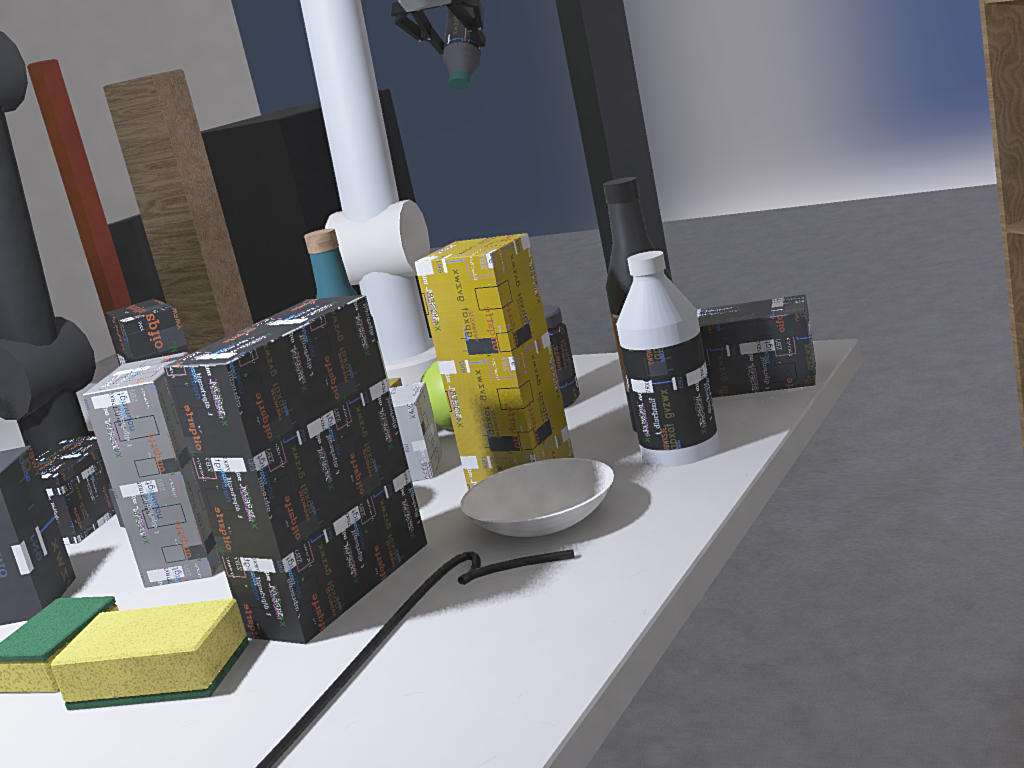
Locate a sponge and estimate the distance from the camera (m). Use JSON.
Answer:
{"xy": [46, 642], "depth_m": 0.899}

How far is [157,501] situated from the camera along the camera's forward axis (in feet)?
3.347

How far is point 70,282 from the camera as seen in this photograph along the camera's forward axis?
211.26 inches

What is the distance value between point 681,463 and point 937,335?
100.80 inches

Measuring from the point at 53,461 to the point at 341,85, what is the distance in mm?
516

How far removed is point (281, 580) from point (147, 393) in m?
0.221

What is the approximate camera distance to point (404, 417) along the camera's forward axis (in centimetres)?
113.9

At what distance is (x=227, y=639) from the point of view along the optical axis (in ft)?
2.850

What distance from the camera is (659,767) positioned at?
70.43 inches

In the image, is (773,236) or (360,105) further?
(773,236)

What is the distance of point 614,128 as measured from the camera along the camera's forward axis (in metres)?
3.918

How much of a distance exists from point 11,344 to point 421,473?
1.621 ft

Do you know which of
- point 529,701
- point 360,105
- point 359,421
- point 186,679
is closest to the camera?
point 529,701

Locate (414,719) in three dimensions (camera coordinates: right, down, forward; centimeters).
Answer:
(-5.9, 20.4, 75.4)

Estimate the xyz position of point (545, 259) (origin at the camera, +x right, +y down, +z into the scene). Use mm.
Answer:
(150, -559, 5579)

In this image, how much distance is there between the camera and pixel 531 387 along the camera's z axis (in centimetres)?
106.3

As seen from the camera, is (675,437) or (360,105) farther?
(360,105)

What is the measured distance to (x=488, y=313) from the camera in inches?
40.63
